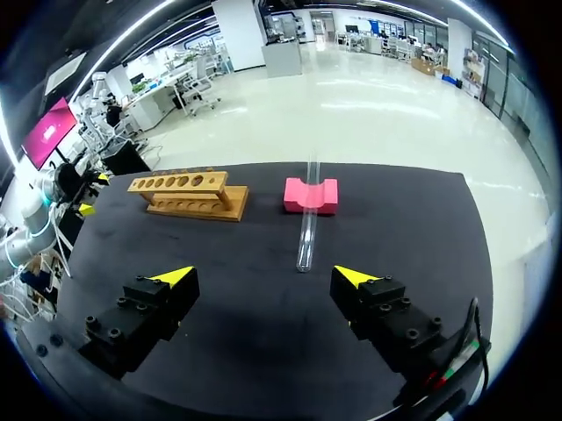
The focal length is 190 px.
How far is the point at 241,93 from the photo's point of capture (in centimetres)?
282.5

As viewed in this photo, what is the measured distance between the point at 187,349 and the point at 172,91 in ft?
14.067

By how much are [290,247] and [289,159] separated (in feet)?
4.516

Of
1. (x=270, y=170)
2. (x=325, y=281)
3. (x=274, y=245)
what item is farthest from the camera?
(x=270, y=170)

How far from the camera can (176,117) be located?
2891mm

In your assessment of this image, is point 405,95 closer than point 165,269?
No

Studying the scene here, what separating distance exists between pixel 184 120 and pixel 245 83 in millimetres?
1495

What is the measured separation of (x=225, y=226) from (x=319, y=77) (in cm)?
352.7

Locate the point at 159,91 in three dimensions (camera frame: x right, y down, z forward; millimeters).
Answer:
(-2249, -2303, 2766)

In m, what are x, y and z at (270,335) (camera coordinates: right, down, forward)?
(0.000, 0.169, 0.195)

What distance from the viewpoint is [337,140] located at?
160.3 cm

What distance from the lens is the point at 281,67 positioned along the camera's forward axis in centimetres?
291.2

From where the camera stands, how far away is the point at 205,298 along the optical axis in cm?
23.9

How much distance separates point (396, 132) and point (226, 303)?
2148mm

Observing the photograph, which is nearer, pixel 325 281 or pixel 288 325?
pixel 288 325

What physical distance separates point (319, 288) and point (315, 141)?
1626mm

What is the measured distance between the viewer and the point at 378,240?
0.783ft

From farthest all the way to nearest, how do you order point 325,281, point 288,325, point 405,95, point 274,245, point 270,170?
point 405,95 → point 270,170 → point 274,245 → point 325,281 → point 288,325

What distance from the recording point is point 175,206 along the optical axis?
345mm

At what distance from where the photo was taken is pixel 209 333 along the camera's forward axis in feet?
0.676

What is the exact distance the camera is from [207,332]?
20.7cm

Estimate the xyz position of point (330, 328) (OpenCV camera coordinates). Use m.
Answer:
(0.076, 0.156, 0.186)

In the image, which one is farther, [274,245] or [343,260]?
[274,245]
